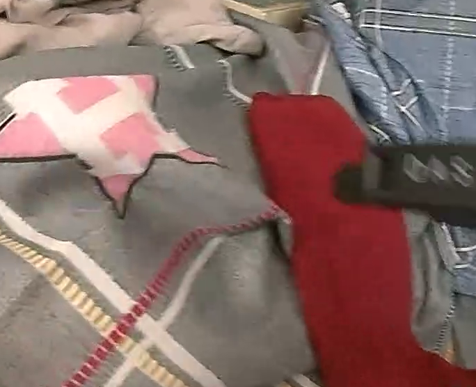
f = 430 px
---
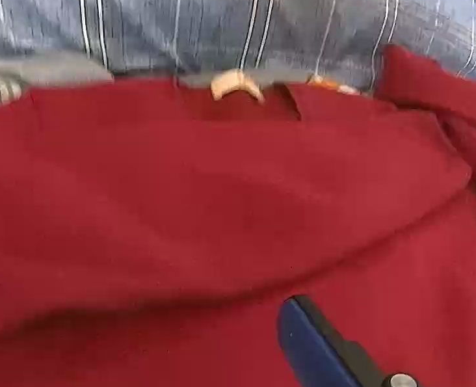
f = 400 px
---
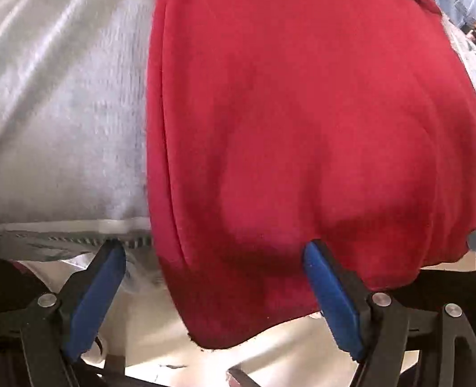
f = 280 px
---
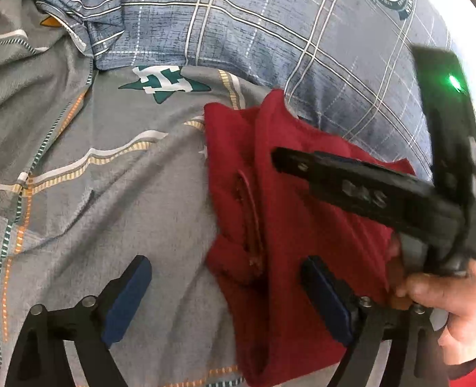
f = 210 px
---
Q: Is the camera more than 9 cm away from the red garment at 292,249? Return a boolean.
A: true
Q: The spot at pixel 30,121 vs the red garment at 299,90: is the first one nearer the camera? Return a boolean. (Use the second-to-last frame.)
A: true
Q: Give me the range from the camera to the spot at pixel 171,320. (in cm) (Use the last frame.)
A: 9.6
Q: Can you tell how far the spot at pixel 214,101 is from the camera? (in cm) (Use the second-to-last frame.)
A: 11.9
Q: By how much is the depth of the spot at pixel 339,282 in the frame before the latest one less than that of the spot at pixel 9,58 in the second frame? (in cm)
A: 17.0
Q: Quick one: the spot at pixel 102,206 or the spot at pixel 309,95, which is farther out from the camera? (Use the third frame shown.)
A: spot at pixel 309,95
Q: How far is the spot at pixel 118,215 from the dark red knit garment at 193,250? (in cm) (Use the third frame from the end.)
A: 4.1
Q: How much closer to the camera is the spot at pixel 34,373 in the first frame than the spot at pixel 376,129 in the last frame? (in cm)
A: 19.4
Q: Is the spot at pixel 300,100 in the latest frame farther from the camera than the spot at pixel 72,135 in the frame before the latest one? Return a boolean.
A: true
